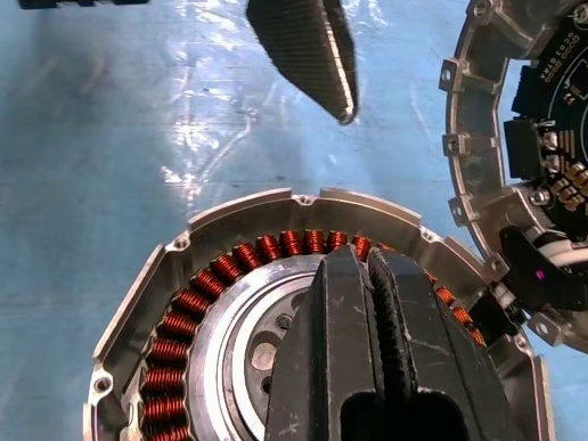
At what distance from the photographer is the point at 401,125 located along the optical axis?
19.8 cm

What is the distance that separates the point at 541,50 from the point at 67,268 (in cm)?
13.6

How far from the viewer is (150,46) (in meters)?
0.204

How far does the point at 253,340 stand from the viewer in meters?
0.103

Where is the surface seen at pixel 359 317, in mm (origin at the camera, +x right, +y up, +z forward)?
(10, -15, 68)

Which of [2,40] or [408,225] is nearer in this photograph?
[408,225]

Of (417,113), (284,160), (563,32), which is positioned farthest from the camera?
(417,113)

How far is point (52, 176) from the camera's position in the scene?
154 mm

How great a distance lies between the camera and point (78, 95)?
7.13 inches

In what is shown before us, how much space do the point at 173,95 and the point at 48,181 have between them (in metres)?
0.061

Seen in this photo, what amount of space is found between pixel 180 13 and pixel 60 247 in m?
0.144

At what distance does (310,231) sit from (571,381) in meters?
0.094

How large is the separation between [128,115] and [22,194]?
5.0cm

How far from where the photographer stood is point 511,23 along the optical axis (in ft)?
0.311

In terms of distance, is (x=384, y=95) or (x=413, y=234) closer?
(x=413, y=234)

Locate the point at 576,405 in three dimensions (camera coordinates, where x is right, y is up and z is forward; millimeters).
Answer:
(84, -55, 129)

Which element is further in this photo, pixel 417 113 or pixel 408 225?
pixel 417 113

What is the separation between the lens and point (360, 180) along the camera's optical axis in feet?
0.569

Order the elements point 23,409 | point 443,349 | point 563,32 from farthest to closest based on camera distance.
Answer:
point 23,409
point 563,32
point 443,349

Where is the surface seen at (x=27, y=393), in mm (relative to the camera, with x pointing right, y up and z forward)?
(-64, -42, 110)

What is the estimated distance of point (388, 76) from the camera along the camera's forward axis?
221mm

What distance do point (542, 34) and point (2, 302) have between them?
0.149 meters

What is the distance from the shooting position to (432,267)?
4.95 inches
